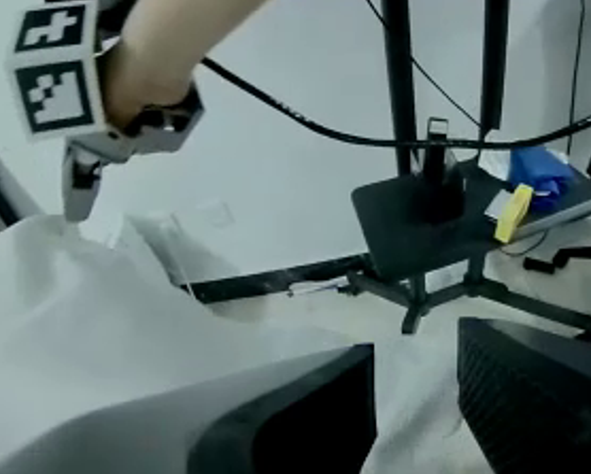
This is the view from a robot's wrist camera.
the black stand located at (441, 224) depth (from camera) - 505 millimeters
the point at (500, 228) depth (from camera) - 432 millimeters
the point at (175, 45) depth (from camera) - 208 millimeters
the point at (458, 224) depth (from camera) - 492 millimeters
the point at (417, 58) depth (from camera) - 712 millimeters
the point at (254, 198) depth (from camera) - 1047 millimeters
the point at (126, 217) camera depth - 1024 millimeters
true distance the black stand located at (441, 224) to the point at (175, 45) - 460 millimeters
